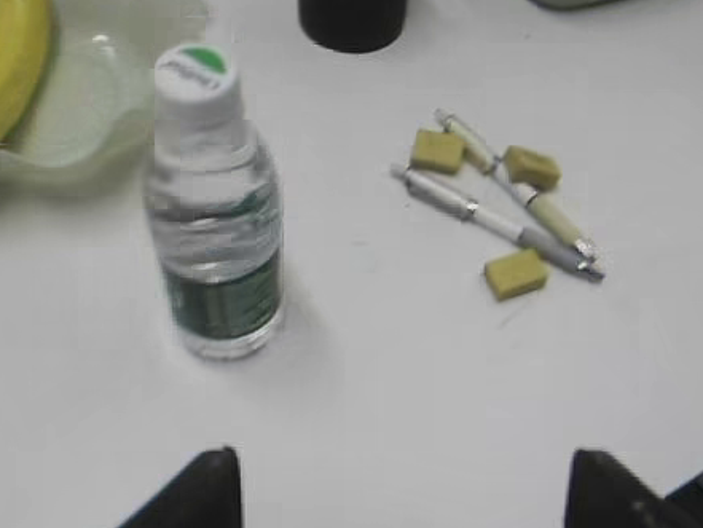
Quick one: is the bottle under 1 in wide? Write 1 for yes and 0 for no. 0
